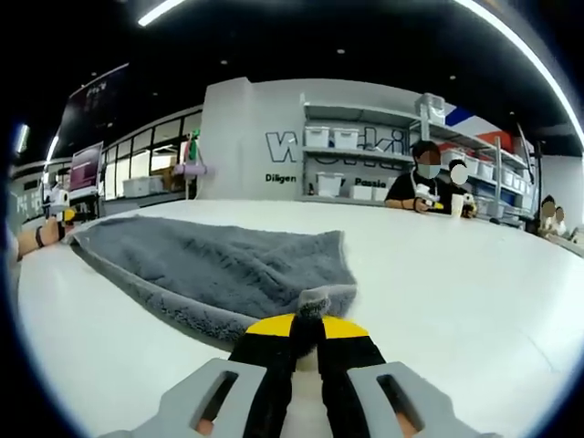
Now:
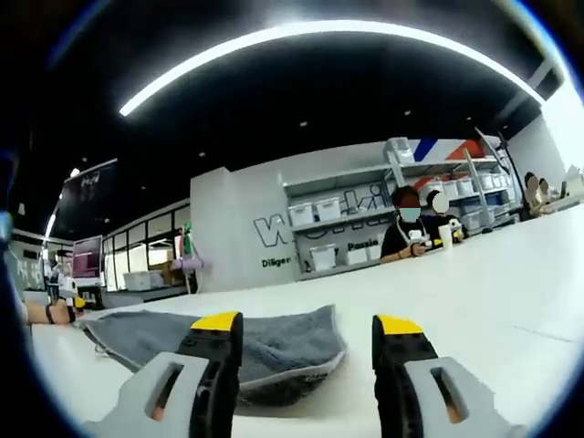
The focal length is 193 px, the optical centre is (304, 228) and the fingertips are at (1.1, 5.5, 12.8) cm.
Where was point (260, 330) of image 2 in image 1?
[258, 245]
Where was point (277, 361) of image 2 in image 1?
[278, 287]
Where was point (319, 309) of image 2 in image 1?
[326, 233]
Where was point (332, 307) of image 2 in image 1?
[341, 234]
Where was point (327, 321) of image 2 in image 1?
[334, 249]
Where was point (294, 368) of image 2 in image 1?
[295, 299]
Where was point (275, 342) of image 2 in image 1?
[275, 262]
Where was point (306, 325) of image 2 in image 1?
[310, 248]
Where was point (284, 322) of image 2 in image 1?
[285, 239]
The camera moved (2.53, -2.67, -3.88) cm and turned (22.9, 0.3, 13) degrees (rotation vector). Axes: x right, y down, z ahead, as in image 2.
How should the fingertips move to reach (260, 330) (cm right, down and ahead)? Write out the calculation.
In image 1: (258, 245)
Lens distortion: too large to triangulate
Depth by eye ≈ 32.0 cm
Right of the camera ≈ -8.2 cm
Down from the camera ≈ 19.3 cm
Offset = (right, down, depth) − fingertips = (-8.2, 19.3, 32.0) − (1.1, 5.5, 12.8) = (-9.3, 13.8, 19.2) cm
Would closing now pinch that exact spot? no
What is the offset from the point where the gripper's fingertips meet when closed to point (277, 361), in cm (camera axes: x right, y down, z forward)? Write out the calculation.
In image 1: (278, 287)
Lens distortion: too large to triangulate
Depth by eye ≈ 18.4 cm
Right of the camera ≈ -3.1 cm
Down from the camera ≈ 15.6 cm
Offset = (right, down, depth) − fingertips = (-3.1, 15.6, 18.4) − (1.1, 5.5, 12.8) = (-4.2, 10.1, 5.6) cm
Would closing now pinch that exact spot? no
